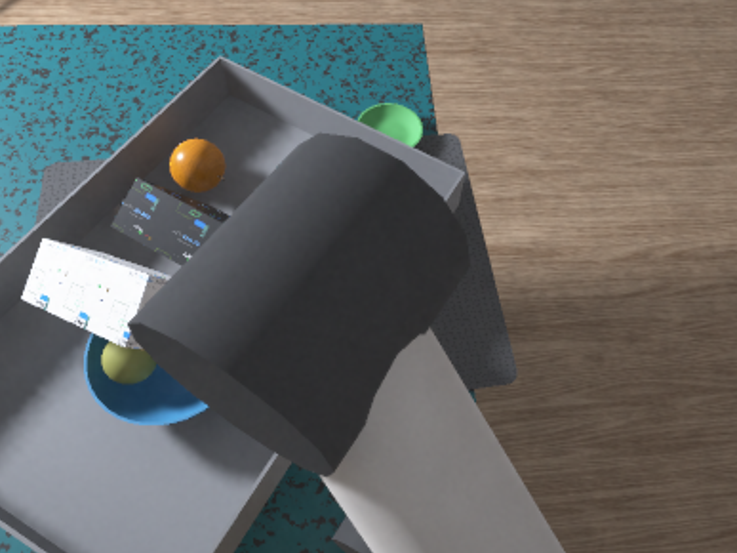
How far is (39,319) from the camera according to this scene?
2.648ft

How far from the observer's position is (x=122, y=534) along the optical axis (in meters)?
0.689

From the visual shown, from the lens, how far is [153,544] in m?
0.684

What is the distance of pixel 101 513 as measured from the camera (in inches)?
27.53

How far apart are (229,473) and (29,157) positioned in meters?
0.546

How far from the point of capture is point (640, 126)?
197.6 cm

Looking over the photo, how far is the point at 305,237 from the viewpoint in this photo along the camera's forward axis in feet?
0.834

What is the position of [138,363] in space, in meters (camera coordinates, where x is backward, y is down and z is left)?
(-0.715, 0.093, 0.247)

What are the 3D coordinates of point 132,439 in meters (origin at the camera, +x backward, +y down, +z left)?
(-0.736, 0.179, 0.259)

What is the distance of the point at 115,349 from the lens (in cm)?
71.4

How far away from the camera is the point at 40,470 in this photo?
2.368 feet

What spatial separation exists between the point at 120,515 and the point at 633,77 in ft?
6.689

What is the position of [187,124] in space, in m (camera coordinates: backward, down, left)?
(-0.935, -0.220, 0.259)

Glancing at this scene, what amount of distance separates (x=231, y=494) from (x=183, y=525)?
54mm

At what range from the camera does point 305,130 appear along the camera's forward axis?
37.42 inches
